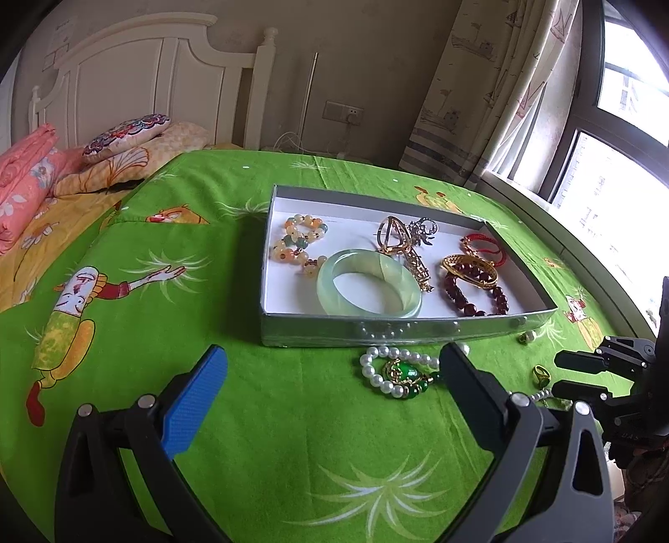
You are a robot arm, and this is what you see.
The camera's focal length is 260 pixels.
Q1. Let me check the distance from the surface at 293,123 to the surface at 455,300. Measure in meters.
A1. 1.080 m.

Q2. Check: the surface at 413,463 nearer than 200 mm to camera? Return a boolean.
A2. True

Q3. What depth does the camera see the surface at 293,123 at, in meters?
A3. 0.989 m.

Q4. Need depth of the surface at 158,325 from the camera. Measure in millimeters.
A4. 139 mm.

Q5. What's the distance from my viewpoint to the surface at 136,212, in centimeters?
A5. 22.1 cm.

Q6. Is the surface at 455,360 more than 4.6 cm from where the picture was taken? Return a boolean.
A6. True

